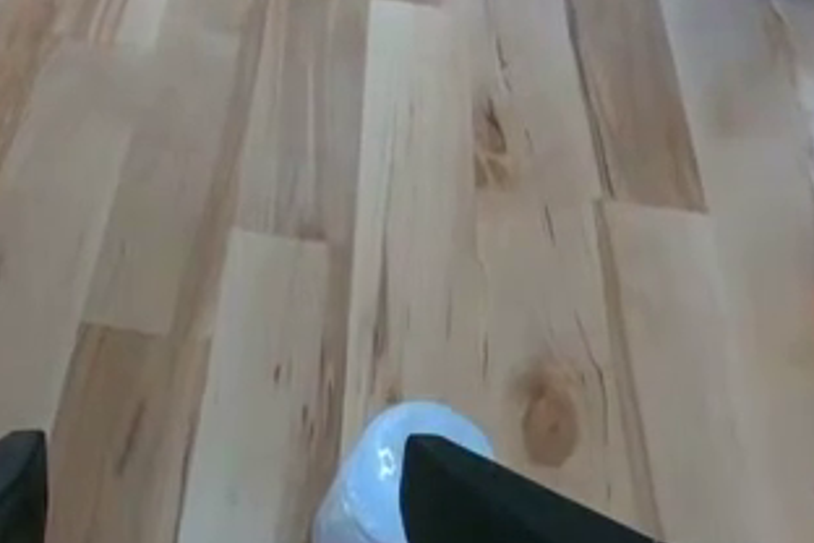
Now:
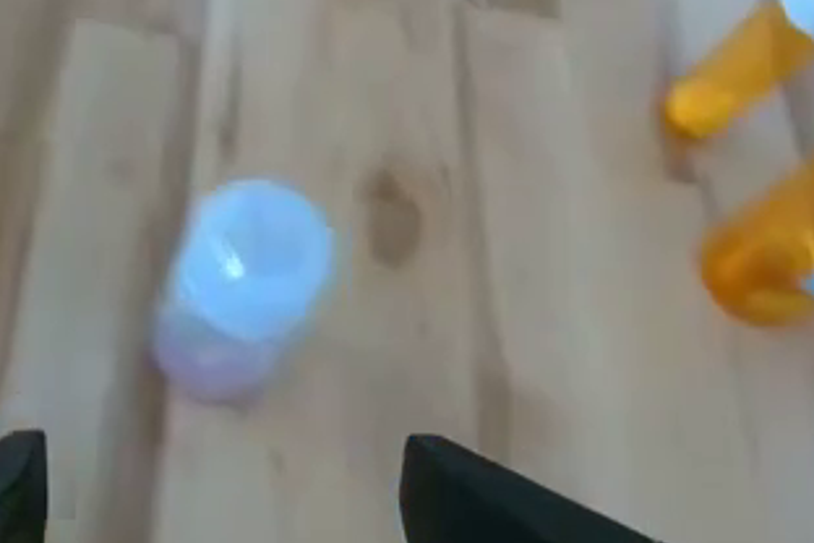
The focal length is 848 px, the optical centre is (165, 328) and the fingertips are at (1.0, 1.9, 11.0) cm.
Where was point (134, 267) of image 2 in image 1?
[293, 467]
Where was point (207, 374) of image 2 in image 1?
out of view
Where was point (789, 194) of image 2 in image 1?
out of view
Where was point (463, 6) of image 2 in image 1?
[606, 202]
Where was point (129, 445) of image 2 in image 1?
out of view
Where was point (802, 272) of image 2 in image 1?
out of view
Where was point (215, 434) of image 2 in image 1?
out of view
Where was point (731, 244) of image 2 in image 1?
out of view
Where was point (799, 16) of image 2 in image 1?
out of view
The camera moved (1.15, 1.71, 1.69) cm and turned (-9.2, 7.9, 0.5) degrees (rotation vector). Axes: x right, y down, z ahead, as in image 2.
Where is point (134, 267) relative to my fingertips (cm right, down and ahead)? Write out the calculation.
Match in image 1: (293, 467)
Lens distortion: small
With the camera's turn undone = (293, 467) rotated by (9.2, -7.9, -0.5) degrees = (175, 328)
Disparity in y = 328 − 267 = 61 px
Pixels from centre = 328 − 328 = 0 px
Depth = (focal length × move down − pixels from centre × move ahead) / disparity = (848 × 1.71 − 0 × 1.69) / 61 = (1450.08 − 0) / 61 = 1450.08 / 61 = 23.8 cm
Right of the camera = (x − centre x) × depth / focal length = (134 − 165) × 23.8 / 848 = -0.9 cm
Down from the camera = (y − centre y) × depth / focal length = (267 − 328) × 23.8 / 848 = -1.7 cm
Offset = (right, down, depth) − fingertips = (-0.9, -1.7, 23.8) − (1.0, 1.9, 11.0) = (-1.9, -3.6, 12.8) cm
Between the fingers? no
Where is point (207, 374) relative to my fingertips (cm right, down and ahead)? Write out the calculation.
Match in image 1: out of view, so can't triangulate
Depth ≈ 21.9 cm
Right of the camera = (x − centre x) × depth / focal length = (207 − 165) × 21.9 / 848 = 1.1 cm
Down from the camera = (y − centre y) × depth / focal length = (374 − 328) × 21.9 / 848 = 1.2 cm
Offset = (right, down, depth) − fingertips = (1.1, 1.2, 21.9) − (1.0, 1.9, 11.0) = (0.1, -0.7, 10.9) cm
Between the fingers? no
